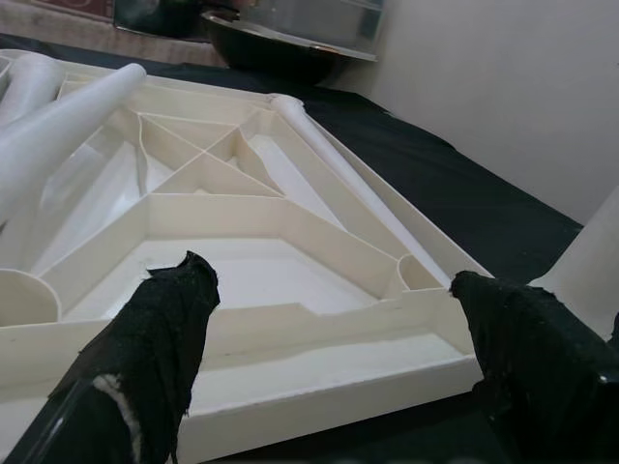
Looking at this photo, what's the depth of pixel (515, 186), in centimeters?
61.3 centimeters
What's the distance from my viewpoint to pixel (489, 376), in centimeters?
8.5 centimeters
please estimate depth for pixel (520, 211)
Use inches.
20.5 inches
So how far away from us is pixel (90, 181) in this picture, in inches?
11.2 inches
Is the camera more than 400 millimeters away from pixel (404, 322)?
no
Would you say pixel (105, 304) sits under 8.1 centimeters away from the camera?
no
